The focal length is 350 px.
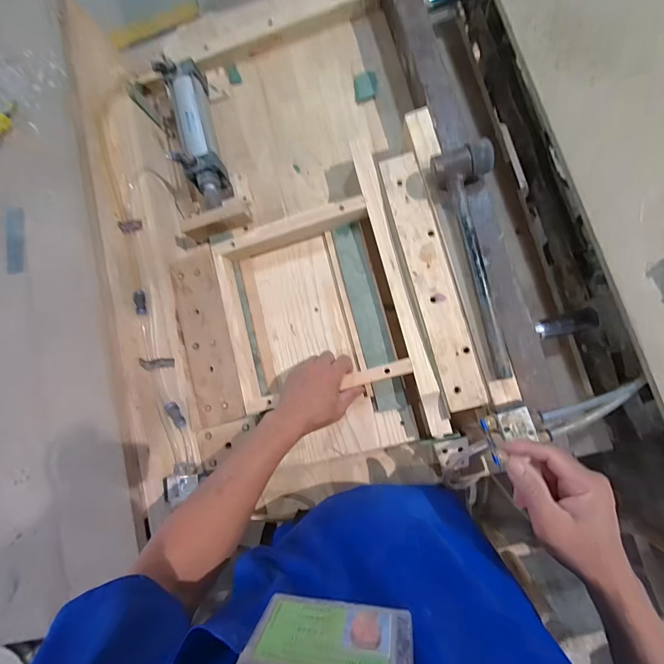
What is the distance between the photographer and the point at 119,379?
1.697ft

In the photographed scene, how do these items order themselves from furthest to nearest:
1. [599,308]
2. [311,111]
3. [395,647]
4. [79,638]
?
[311,111], [599,308], [79,638], [395,647]

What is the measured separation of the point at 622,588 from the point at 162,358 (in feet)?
2.049

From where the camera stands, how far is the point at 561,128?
46.4 centimetres

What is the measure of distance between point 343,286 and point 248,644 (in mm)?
472

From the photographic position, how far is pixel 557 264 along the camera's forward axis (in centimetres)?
57.7

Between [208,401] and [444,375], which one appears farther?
[208,401]

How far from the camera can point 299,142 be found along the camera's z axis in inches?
25.80

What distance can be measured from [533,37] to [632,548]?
1304mm

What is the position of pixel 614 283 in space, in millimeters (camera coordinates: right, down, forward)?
(356, -61, 439)

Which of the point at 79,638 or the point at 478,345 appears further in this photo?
the point at 478,345

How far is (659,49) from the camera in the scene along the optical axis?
437 millimetres

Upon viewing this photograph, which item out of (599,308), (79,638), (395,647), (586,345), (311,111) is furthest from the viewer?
(311,111)

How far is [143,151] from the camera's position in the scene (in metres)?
0.630

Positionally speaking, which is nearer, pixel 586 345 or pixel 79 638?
pixel 79 638

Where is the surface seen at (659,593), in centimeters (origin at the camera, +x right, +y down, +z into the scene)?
(90.5, 72.1, 96.3)

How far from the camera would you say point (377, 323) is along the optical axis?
1.889 feet

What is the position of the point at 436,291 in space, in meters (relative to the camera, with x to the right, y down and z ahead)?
(0.157, -0.061, 0.522)

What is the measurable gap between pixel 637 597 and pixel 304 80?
86.0 centimetres

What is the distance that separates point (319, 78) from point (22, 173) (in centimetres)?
53.2

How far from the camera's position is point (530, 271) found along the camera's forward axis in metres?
0.572

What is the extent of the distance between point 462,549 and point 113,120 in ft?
2.743

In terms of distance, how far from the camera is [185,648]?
226 mm
